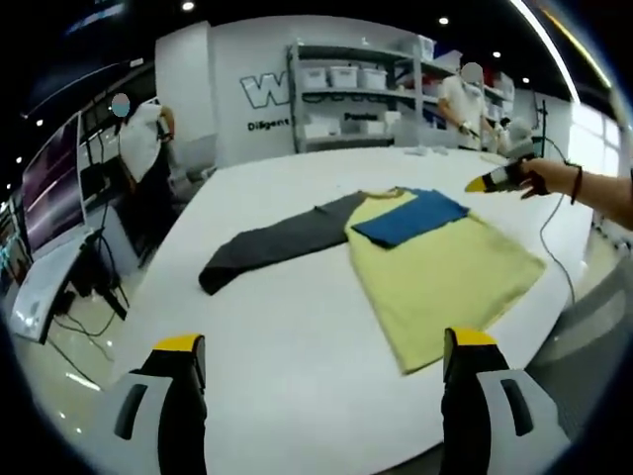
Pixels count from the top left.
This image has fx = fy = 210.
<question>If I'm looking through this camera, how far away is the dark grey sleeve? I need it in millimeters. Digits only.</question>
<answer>359</answer>
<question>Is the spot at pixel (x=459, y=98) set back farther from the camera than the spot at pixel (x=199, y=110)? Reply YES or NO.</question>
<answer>NO.</answer>
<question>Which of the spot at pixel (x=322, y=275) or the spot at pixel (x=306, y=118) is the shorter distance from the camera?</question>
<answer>spot at pixel (x=322, y=275)</answer>
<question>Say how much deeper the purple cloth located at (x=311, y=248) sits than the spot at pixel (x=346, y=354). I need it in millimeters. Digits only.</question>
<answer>Not in this picture.</answer>
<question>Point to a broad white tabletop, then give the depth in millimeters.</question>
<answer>(x=297, y=327), 225 millimeters</answer>
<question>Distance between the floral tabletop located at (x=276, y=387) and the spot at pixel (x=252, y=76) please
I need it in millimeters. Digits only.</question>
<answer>Not found.</answer>
